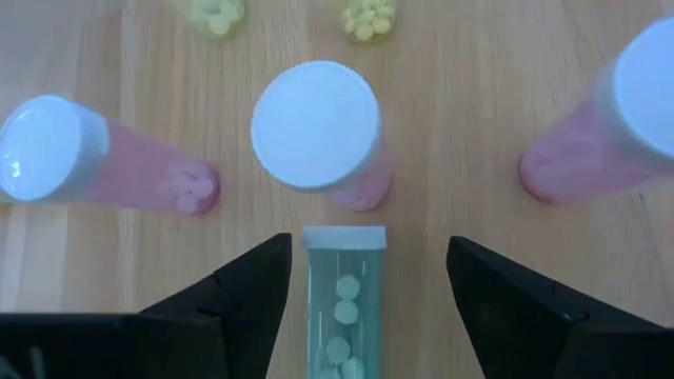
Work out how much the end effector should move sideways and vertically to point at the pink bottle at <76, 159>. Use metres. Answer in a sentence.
The in-plane displacement between the gripper axis and the pink bottle at <76, 159> amounts to 0.072 meters left and 0.036 meters up.
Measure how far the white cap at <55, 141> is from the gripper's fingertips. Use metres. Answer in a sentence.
Right now, the white cap at <55, 141> is 0.089 meters from the gripper tips.
